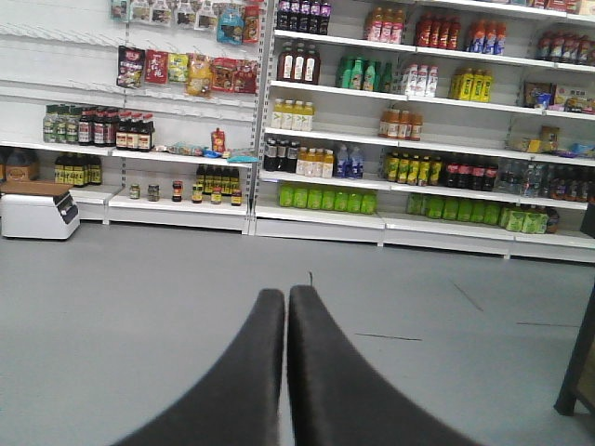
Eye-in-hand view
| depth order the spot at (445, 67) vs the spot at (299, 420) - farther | spot at (445, 67) |
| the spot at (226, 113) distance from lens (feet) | 10 |
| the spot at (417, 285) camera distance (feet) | 8 |
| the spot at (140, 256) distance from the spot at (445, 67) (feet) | 8 |
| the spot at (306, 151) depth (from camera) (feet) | 10 |
